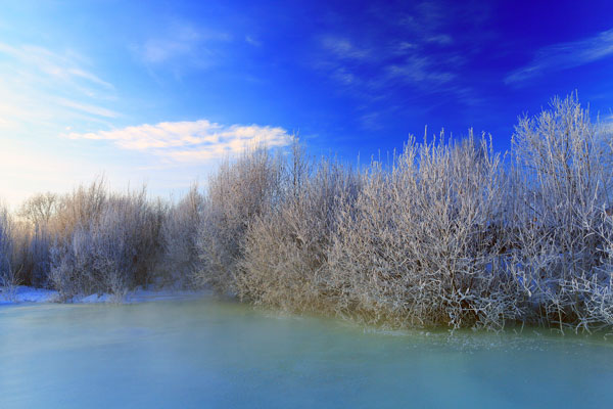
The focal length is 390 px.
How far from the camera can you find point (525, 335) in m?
7.30

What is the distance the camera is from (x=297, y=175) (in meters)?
15.1

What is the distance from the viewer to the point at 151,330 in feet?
28.8

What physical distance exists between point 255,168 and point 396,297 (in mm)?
9220

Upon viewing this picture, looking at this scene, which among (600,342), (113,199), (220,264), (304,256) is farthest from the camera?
(113,199)

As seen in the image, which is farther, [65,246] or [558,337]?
[65,246]

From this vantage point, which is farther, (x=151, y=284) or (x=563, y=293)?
(x=151, y=284)

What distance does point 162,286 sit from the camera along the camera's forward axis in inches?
673

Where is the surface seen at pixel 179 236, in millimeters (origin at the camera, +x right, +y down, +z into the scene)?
(-5501, 1392, 16844)

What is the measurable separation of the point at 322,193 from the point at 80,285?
994 centimetres

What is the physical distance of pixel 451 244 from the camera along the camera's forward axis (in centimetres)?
707

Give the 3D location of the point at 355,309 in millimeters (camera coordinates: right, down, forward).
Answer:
(1166, 2517, 9359)

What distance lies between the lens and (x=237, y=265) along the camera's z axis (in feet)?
40.0

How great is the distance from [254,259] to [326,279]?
287cm

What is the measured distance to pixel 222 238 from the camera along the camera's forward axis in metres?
13.7

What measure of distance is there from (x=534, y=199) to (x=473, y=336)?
318 centimetres

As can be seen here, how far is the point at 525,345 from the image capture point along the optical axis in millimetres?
6699

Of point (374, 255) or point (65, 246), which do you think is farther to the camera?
point (65, 246)

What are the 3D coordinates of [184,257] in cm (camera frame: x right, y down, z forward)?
(-506, 218, 1614)

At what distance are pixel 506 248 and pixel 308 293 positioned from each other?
4.58 metres

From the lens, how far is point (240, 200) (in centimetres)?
1428

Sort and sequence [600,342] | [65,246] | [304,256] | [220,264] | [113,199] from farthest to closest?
[113,199]
[65,246]
[220,264]
[304,256]
[600,342]

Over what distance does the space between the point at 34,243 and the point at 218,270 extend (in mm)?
9892
